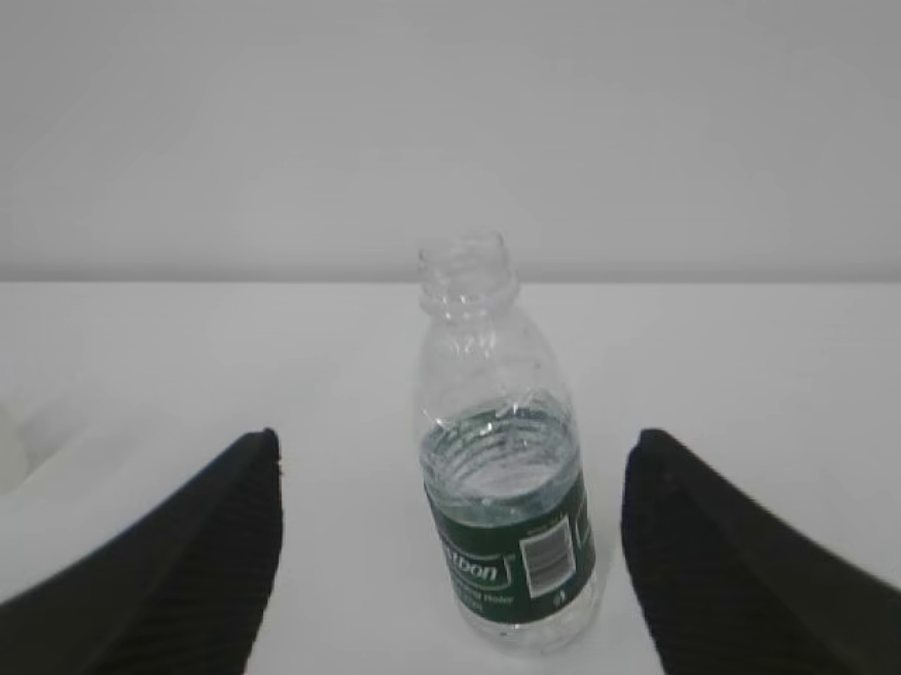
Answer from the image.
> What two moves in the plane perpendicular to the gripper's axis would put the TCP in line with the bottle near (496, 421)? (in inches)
right 0.8 in, down 2.6 in
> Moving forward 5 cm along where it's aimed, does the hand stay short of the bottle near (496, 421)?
yes
